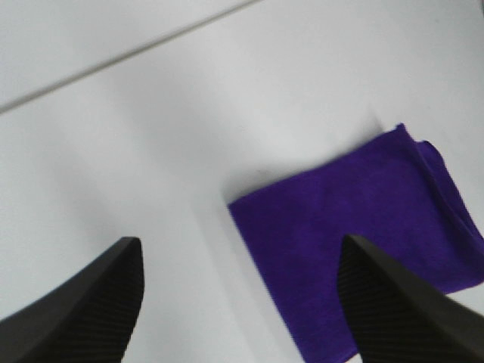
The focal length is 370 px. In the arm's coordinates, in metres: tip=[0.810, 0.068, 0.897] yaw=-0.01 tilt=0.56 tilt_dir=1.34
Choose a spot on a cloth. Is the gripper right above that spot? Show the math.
Cloth: pixel (390, 193)
Where the gripper would land: (204, 244)
Gap right in the picture ≈ 0.157 m
Gap up in the picture ≈ 0.044 m
Picture right, in the arm's axes = (cos(yaw), sin(yaw)) = (cos(-0.01), sin(-0.01)) = (1.000, -0.010)
Picture up, in the arm's axes = (-sin(yaw), cos(yaw)) = (0.010, 1.000)
Move = gap right · picture right + gap up · picture up = 0.157 · (1.000, -0.010) + 0.044 · (0.010, 1.000) = (0.157, 0.042) m
Goal = tip + move = (0.810, 0.068) + (0.157, 0.042) = (0.967, 0.110) m
Length of the move = √(0.157² + 0.042²) = 0.163 m
Lined up (within 0.02 m)? 0.163 ≥ 0.02, so no
